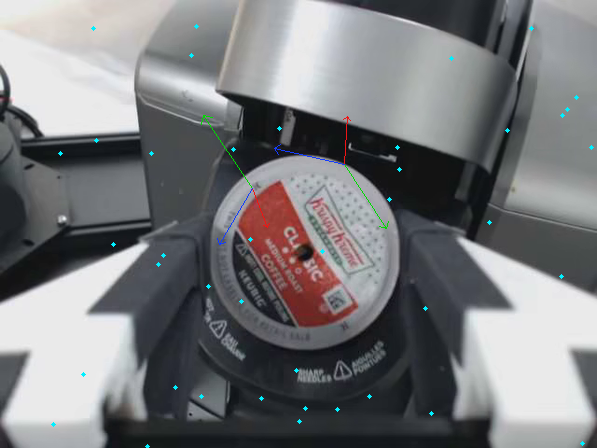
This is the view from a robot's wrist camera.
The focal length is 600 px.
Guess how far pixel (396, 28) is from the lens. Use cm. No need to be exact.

roughly 16 cm

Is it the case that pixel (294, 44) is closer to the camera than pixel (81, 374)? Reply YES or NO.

NO

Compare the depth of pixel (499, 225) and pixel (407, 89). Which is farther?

pixel (499, 225)

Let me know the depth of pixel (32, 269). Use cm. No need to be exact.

roughly 55 cm

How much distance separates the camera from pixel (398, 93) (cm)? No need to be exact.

roughly 17 cm

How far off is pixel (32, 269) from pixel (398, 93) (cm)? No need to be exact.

roughly 47 cm

